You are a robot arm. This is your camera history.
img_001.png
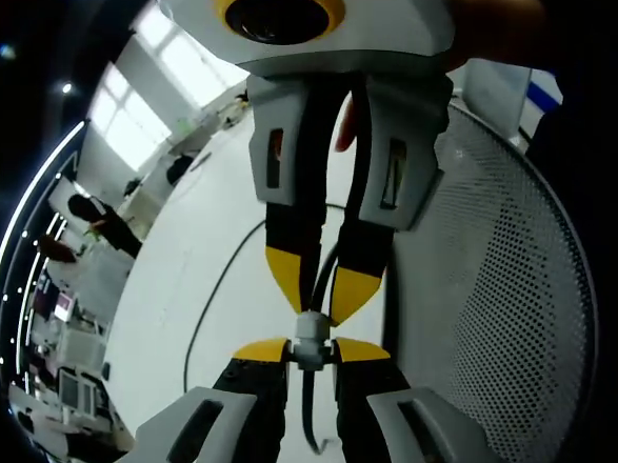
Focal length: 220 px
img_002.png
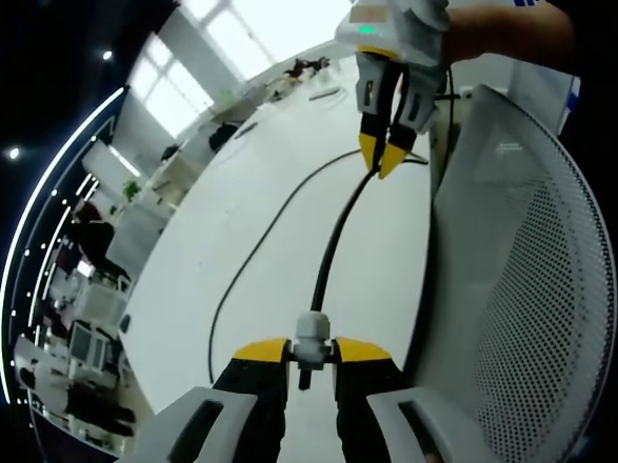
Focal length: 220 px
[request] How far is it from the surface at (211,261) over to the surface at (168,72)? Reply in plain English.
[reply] Somewhere around 3314 mm.
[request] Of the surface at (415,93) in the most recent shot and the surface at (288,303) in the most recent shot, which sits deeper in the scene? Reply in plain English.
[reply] The surface at (288,303) in the most recent shot, it's more distant.
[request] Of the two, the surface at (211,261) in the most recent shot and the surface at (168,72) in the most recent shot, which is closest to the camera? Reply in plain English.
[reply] I'd say the surface at (211,261) in the most recent shot.
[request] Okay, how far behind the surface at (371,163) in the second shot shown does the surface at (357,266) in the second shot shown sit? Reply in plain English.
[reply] Roughly 143 mm farther from the camera.
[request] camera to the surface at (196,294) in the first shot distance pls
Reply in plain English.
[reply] Its depth is about 497 mm.
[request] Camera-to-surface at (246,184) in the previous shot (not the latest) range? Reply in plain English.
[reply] Approximately 684 mm.
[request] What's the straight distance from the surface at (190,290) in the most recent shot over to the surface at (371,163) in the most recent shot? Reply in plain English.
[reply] That's roughly 588 mm.
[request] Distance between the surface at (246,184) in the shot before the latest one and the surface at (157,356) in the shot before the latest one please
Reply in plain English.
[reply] The distance is about 591 mm.
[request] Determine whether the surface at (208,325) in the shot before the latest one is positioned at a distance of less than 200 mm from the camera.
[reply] Nope.
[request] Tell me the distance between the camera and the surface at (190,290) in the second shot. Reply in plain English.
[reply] It's roughly 566 mm from the lens.
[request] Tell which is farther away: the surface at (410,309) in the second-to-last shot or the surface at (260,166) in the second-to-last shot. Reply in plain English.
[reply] The surface at (410,309) in the second-to-last shot, by depth.
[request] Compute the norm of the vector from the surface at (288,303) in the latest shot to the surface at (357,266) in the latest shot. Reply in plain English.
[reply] That's roughly 138 mm.
